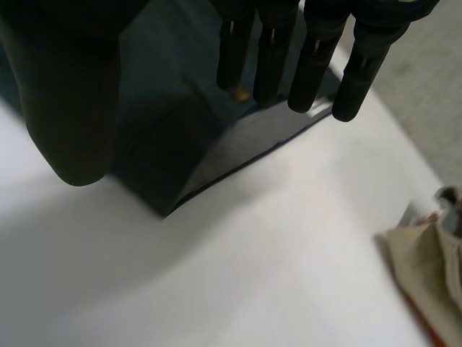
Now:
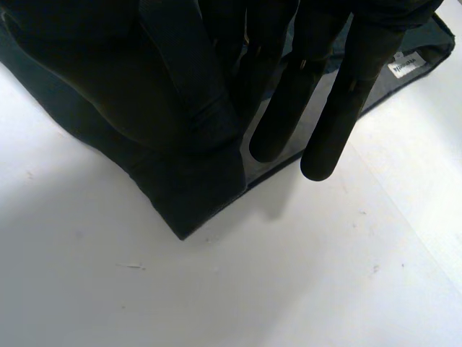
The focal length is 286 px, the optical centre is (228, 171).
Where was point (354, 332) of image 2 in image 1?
out of view
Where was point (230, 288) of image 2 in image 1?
out of view
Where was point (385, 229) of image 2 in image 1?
[295, 316]
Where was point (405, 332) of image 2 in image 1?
out of view
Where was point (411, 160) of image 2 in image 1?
[322, 242]
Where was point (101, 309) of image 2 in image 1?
out of view
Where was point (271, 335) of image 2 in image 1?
out of view
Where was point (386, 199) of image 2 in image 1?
[298, 285]
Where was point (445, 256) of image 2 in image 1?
[346, 335]
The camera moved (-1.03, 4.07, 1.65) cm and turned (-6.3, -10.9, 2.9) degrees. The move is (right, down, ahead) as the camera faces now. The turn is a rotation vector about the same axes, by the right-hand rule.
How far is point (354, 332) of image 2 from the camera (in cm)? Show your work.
Match in image 1: out of view, so can't triangulate
Depth by eye ~ 14.6 cm
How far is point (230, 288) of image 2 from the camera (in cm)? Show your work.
Match in image 1: out of view, so can't triangulate
Depth by eye ~ 13.1 cm
